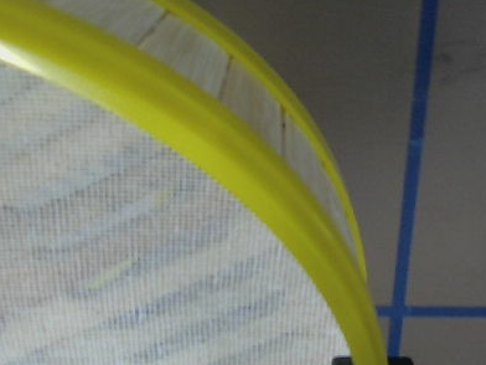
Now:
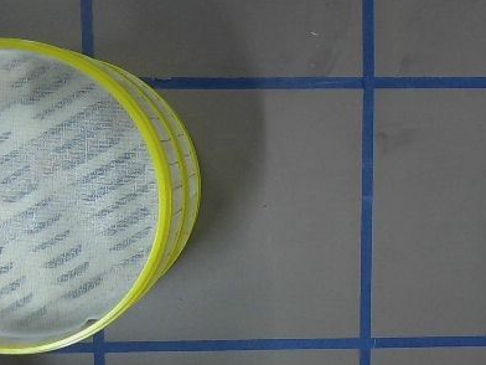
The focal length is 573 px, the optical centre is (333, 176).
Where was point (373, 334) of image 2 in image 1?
[408, 302]
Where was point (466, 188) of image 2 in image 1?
out of view
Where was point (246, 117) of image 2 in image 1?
[250, 24]
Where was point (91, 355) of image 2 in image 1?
hidden
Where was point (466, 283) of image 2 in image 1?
out of view
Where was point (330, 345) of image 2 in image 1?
hidden
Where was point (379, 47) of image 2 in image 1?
out of view
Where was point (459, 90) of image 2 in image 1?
out of view
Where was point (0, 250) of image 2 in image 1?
out of view
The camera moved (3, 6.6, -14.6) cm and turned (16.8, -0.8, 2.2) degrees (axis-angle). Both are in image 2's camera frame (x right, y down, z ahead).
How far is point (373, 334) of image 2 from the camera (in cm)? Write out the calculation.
In image 1: (408, 302)
Lens distortion: small
Corrected for the turn = (408, 302) rotated by (-16.8, 0.8, -2.2) degrees = (434, 493)
Disparity in y = 493 - 334 = 159 px
Pixels from centre = 493 - 176 = 317 px
Depth = (focal length * move down - pixels from centre * move ahead) / disparity = (573 * 6.6 - 317 * (-14.6)) / 159 = (3781.8 - (-4628.2)) / 159 = 8410 / 159 = 52.9 cm
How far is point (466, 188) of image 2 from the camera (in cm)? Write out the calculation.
In image 1: out of view, so can't triangulate
Estimated depth ~ 51.6 cm
